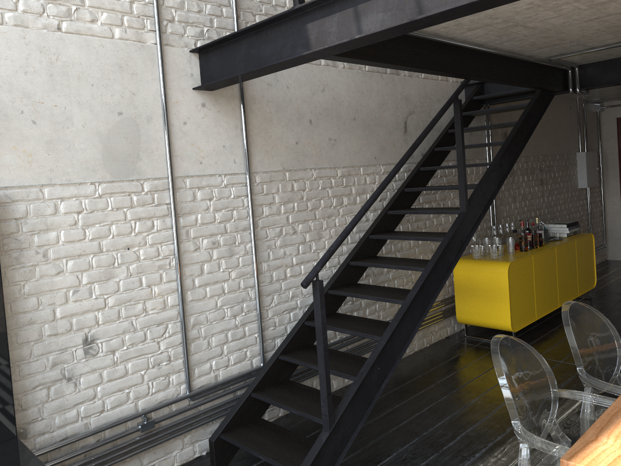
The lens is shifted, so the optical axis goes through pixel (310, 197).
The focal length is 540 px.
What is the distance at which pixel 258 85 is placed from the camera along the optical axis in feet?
12.1

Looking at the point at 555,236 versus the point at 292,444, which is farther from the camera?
the point at 555,236

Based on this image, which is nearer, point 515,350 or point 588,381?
point 515,350

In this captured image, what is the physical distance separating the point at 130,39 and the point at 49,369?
1823 millimetres

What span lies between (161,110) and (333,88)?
59.9 inches

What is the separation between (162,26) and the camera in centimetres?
319

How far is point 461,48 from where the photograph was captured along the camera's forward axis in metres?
3.57

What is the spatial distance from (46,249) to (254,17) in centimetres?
202

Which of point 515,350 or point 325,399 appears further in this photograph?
point 325,399

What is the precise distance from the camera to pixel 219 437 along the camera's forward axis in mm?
3141

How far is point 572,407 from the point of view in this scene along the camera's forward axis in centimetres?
359

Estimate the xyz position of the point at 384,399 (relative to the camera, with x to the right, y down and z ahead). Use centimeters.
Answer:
(54, 148, 393)

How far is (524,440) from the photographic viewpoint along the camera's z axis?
1.95 metres

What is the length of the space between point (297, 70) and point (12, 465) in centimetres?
290

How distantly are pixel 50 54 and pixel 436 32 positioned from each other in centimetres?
217

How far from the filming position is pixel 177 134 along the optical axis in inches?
128

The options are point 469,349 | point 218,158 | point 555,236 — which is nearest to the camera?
point 218,158

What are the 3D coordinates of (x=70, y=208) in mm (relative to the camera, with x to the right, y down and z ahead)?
(-1253, 54, 2796)

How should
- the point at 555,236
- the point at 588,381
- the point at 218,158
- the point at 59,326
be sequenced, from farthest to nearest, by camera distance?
the point at 555,236 → the point at 218,158 → the point at 59,326 → the point at 588,381

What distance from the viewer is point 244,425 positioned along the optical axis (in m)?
3.24

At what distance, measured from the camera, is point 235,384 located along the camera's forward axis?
3.50 meters

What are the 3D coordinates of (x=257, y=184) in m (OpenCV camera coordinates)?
(-0.36, -0.09, 3.67)

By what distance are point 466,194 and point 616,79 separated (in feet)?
6.46
